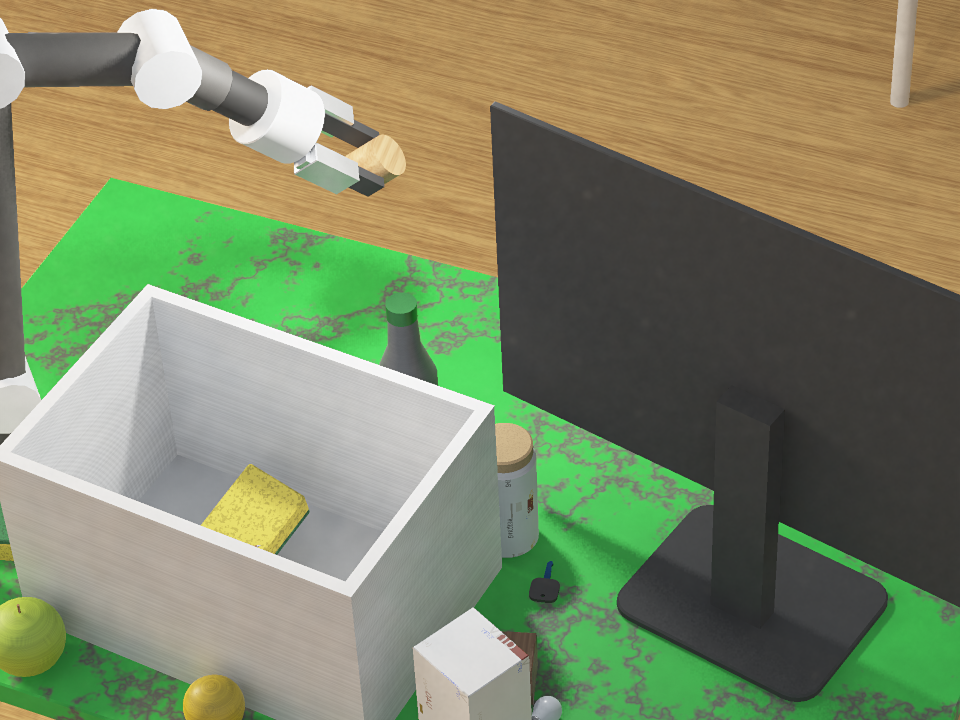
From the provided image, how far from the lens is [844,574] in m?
2.613

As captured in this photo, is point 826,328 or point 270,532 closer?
point 826,328

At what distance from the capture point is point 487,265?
3883 mm

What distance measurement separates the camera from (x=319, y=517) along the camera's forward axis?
2.704m

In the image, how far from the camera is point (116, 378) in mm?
2614

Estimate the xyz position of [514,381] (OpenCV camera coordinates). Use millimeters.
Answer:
(33, 21, 2616)

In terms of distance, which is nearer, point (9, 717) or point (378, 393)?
point (378, 393)

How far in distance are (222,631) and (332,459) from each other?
25.0 cm

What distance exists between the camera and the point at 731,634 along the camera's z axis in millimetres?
2565

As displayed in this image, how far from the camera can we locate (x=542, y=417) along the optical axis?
2.798 meters

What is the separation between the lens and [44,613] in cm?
254.5

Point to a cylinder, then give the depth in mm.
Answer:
(380, 157), 2679 mm

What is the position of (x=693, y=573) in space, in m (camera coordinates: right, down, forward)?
(0.205, 0.205, 2.622)

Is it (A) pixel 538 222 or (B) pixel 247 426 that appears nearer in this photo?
(A) pixel 538 222

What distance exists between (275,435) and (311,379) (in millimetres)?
110

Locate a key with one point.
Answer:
(544, 587)

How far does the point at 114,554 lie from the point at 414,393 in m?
0.311

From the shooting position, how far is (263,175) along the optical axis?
4048mm

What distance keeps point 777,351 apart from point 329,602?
44.4 centimetres
